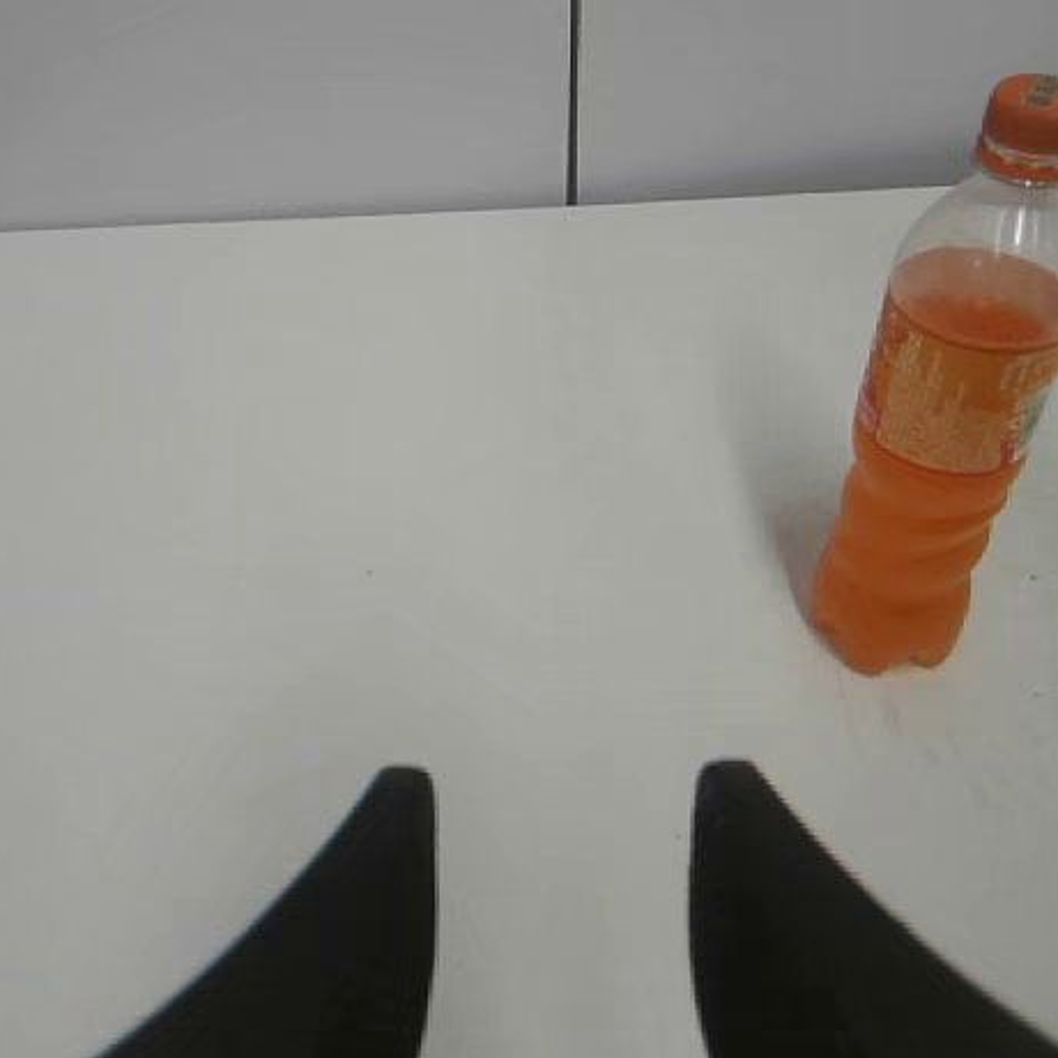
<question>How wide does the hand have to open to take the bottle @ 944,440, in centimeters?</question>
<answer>Around 5.8 centimeters, I'd say.</answer>
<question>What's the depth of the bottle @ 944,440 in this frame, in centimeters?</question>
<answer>Roughly 38.2 centimeters from the viewpoint.</answer>
